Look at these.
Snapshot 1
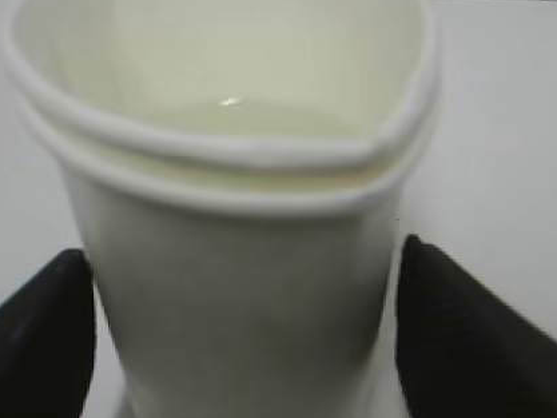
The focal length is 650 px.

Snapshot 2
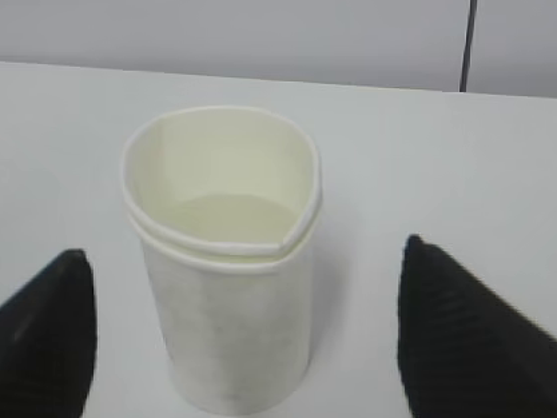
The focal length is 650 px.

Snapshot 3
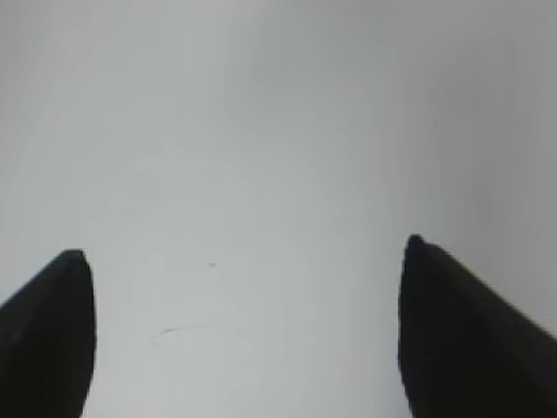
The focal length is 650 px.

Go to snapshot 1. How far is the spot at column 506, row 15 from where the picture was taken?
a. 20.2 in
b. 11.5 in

b.

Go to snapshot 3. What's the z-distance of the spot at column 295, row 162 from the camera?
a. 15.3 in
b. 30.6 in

a.

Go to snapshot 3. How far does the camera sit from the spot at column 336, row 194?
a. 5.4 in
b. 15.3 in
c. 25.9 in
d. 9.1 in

b.

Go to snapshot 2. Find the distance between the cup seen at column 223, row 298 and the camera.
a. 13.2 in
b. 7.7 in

b.

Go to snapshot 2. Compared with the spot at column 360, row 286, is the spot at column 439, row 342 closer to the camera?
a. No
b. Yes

b.

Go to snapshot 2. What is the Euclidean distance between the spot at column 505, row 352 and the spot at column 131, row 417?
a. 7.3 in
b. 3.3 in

a.

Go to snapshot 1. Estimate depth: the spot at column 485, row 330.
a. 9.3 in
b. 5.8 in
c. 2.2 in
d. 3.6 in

d.

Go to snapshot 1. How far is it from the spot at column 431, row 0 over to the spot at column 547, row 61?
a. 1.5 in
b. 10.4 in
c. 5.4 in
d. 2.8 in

d.

